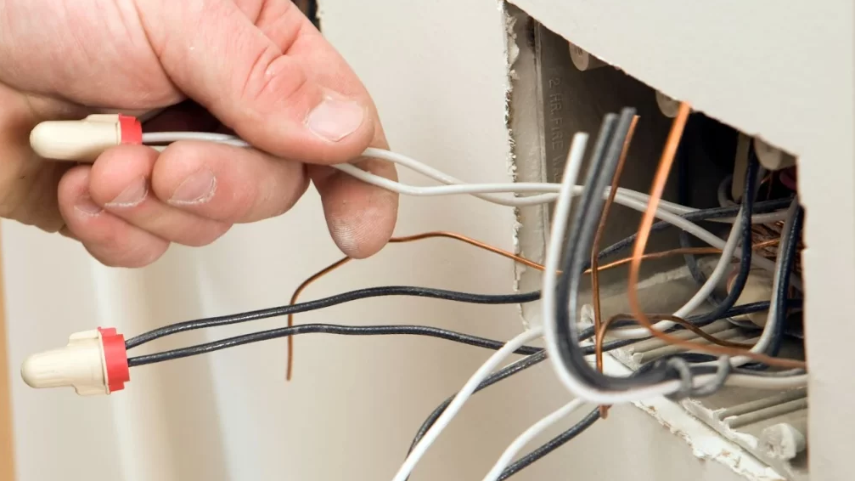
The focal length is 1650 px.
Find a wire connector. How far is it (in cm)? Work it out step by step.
Position in the image: (85, 136)
Opposite edges: (29, 143), (142, 128)
Apparent size = √((142 − 29)² + (143 − 128)²) = 114 px
Actual size ≈ 3.0 cm
Depth = focal length × actual size ÷ apparent size = 1650 × 3.0 ÷ 114 = 43.4 cm
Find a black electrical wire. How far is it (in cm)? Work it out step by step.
Position in the image: (416, 291)
Opposite edges: (126, 342), (788, 205)
Apparent size = √((788 − 126)² + (342 − 205)²) = 676 px
Actual size ≈ 16.9 cm
Depth = focal length × actual size ÷ apparent size = 1650 × 16.9 ÷ 676 = 41.2 cm
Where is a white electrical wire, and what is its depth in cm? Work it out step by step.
Position in the image: (469, 189)
Opposite edges: (149, 132), (770, 260)
Apparent size = √((770 − 149)² + (260 − 132)²) = 634 px
Actual size ≈ 15.5 cm
Depth = focal length × actual size ÷ apparent size = 1650 × 15.5 ÷ 634 = 40.3 cm
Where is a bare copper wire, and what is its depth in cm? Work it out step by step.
Position in the image: (472, 242)
Opposite edges: (292, 303), (770, 242)
Apparent size = √((770 − 292)² + (303 − 242)²) = 482 px
Actual size ≈ 13.8 cm
Depth = focal length × actual size ÷ apparent size = 1650 × 13.8 ÷ 482 = 47.2 cm
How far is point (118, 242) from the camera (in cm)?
48.4
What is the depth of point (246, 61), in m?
0.436
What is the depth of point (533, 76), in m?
0.425
